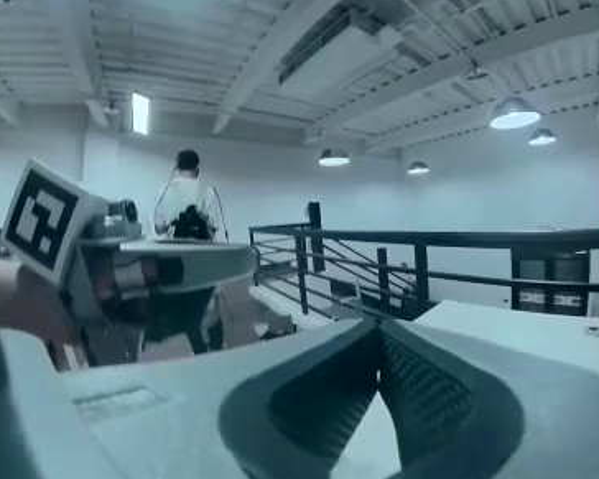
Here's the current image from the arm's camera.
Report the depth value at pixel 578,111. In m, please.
2.52
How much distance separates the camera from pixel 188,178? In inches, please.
75
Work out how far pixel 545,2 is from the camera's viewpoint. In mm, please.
889
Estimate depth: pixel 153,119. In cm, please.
392
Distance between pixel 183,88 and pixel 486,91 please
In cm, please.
487
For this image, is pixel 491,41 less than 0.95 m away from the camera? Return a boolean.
false
